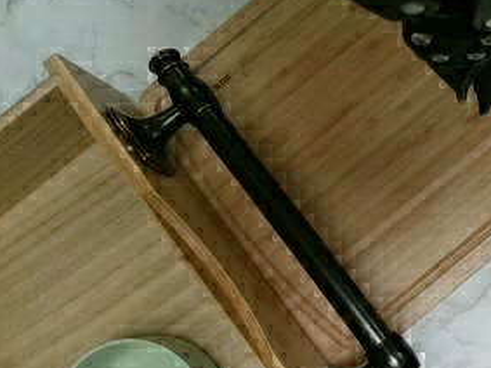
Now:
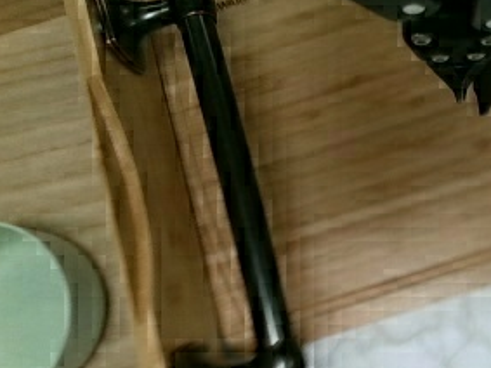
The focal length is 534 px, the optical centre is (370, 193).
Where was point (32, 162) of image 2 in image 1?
[107, 285]
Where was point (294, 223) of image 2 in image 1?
[345, 245]
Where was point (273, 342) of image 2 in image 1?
[378, 342]
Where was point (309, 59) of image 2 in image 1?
[301, 106]
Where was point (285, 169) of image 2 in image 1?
[318, 205]
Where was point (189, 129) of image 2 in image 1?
[226, 203]
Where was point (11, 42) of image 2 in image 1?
[47, 193]
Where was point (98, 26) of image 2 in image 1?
[129, 148]
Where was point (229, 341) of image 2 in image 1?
[333, 363]
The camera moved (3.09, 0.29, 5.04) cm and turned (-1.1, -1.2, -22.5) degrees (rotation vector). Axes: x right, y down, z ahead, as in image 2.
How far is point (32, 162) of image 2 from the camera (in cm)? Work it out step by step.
Match in image 1: (107, 285)
Lens distortion: small
Corrected for the turn = (107, 285) rotated by (1.1, 1.2, 22.5) degrees = (108, 170)
Parallax in x = 108 − 32 = 76 px
Pixels from centre = 108 − 370 = -262 px
Depth = (focal length × move right − pixels from centre × move ahead) / parallax = (534 × 3.09 − (-262) × 5.04) / 76 = (1650.06 − (-1320.48)) / 76 = 2970.54 / 76 = 39.1 cm
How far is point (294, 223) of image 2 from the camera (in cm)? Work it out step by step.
Match in image 1: (345, 245)
Lens distortion: small
Corrected for the turn = (345, 245) rotated by (1.1, 1.2, 22.5) degrees = (340, 224)
Parallax in x = 340 − 294 = 46 px
Pixels from centre = 340 − 370 = -30 px
Depth = (focal length × move right − pixels from centre × move ahead) / parallax = (534 × 3.09 − (-30) × 5.04) / 46 = (1650.06 − (-151.2)) / 46 = 1801.26 / 46 = 39.2 cm
